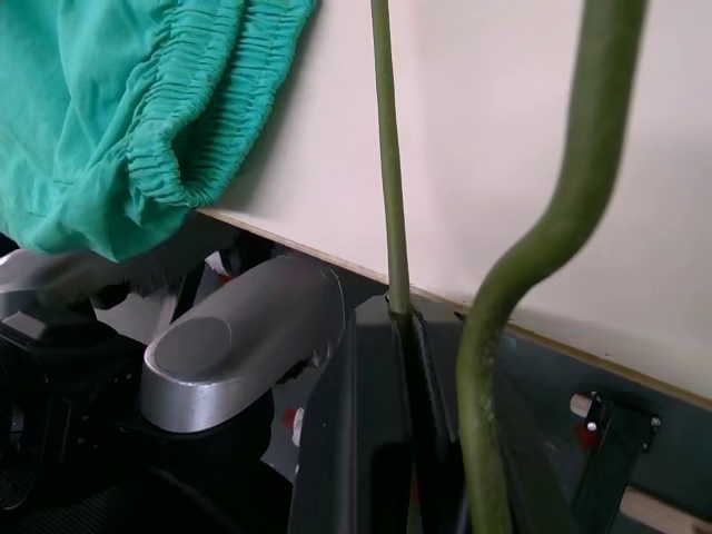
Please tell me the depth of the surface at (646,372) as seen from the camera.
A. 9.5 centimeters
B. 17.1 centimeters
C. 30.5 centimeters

A.

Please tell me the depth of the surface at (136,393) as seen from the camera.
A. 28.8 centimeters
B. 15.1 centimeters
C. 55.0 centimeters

A.

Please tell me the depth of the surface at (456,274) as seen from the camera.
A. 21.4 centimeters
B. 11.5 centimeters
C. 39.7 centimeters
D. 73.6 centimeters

B.

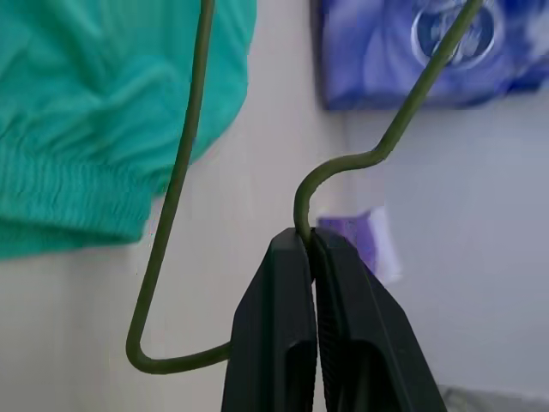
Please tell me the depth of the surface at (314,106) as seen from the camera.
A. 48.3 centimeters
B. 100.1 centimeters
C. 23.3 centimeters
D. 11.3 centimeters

A.

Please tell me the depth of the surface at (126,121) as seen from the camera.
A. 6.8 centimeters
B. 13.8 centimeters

B.

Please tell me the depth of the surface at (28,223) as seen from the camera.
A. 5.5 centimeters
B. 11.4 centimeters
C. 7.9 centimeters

B.

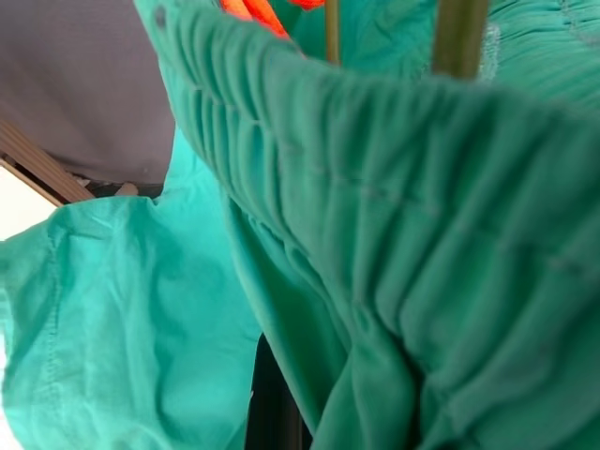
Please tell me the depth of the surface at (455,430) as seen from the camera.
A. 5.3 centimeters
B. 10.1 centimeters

A.

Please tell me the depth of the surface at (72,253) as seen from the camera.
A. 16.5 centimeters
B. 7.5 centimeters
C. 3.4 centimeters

A.

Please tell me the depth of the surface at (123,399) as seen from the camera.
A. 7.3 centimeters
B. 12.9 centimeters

B.

